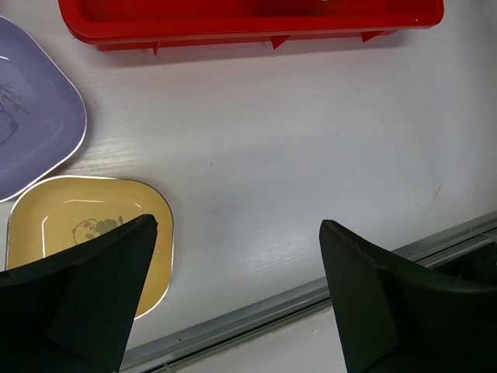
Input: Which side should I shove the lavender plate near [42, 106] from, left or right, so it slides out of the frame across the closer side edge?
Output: right
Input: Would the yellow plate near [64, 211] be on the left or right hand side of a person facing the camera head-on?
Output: right
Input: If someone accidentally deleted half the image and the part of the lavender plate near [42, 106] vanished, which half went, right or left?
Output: left
